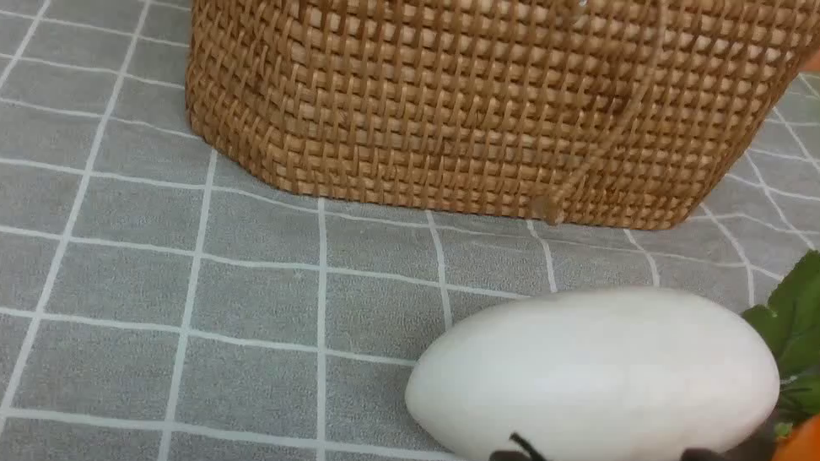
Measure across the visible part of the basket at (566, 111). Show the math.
True size ≈ 23.0 cm
Opposite edges: (188, 114), (765, 114)
Size in pixels = 765 - 188 = 577 px
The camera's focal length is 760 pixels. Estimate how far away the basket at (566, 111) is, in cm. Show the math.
Depth = focal length × true size / size in pixels = 760 × 23.0 / 577 = 30.3 cm
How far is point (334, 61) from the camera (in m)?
0.268
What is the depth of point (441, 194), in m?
0.312
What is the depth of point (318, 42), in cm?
26.3
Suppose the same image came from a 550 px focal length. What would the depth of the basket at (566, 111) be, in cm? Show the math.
Depth = focal length × true size / size in pixels = 550 × 23.0 / 577 = 21.9 cm
